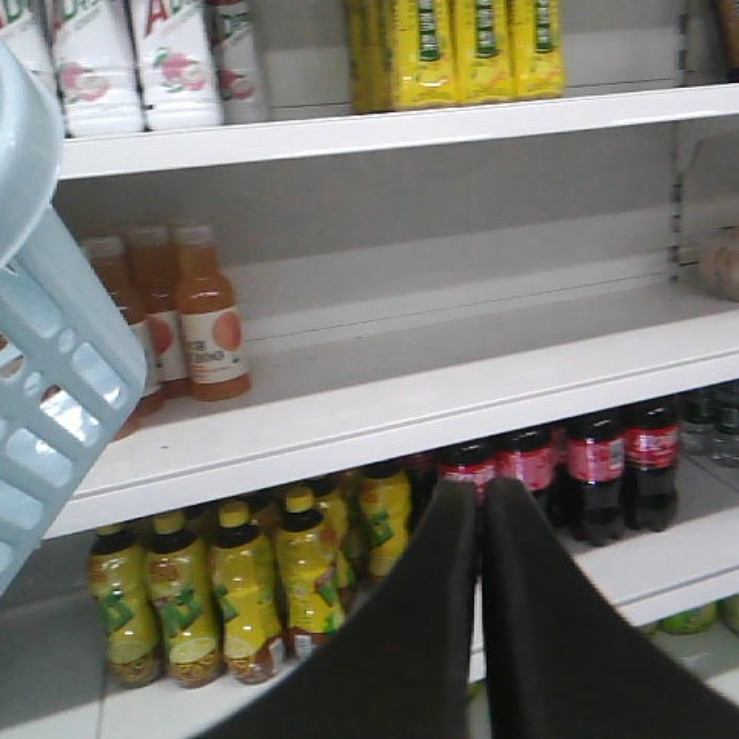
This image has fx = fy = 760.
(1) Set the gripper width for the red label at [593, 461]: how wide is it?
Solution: about 7.0 cm
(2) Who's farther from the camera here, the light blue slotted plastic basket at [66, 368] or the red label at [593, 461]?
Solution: the red label
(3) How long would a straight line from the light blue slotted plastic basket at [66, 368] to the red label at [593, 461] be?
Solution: about 80.1 cm
